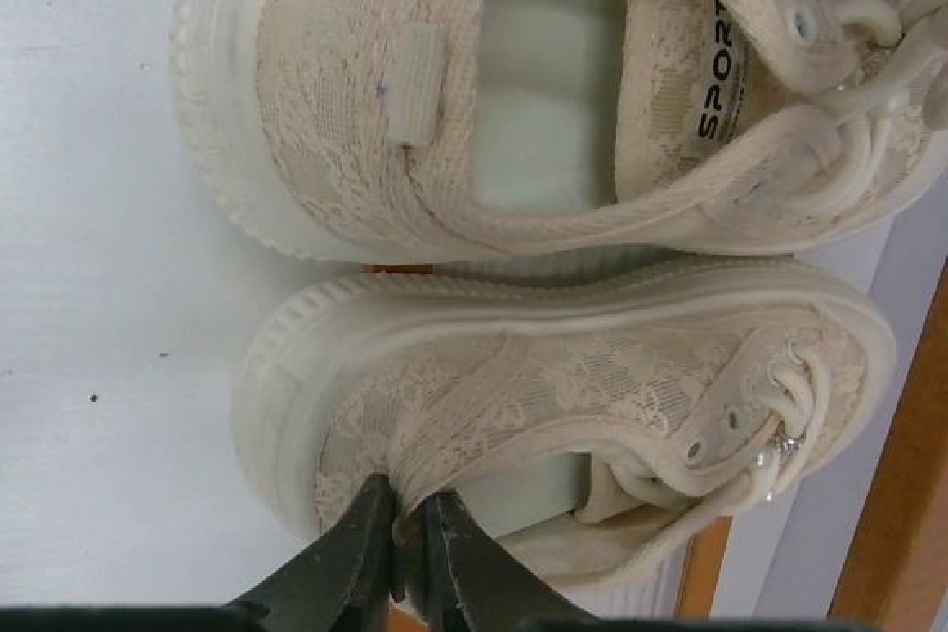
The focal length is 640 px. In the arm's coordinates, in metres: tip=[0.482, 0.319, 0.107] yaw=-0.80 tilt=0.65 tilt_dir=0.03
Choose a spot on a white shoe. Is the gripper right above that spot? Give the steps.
White shoe: pixel (605, 417)
Going straight down, the gripper lands at: (302, 372)
Offset right in the image ≈ 0.043 m
Offset up in the image ≈ 0.015 m, after correcting for the viewing angle (in raw pixels, the point is below the landing spot)
Image right, in the arm's axes = (cos(yaw), sin(yaw)) = (cos(-0.80), sin(-0.80)) = (0.697, -0.717)
Image up, in the arm's axes = (-sin(yaw), cos(yaw)) = (0.717, 0.697)
Move = offset right * image right + offset up * image up = 0.043 * (0.697, -0.717) + 0.015 * (0.717, 0.697) = (0.041, -0.020) m
Target = tip + move = (0.482, 0.319) + (0.041, -0.020) = (0.523, 0.299) m
Length of the move = sqrt(0.041^2 + (-0.020)^2) = 0.046 m
Lined up (within 0.02 m)? 0.046 >= 0.02, so no
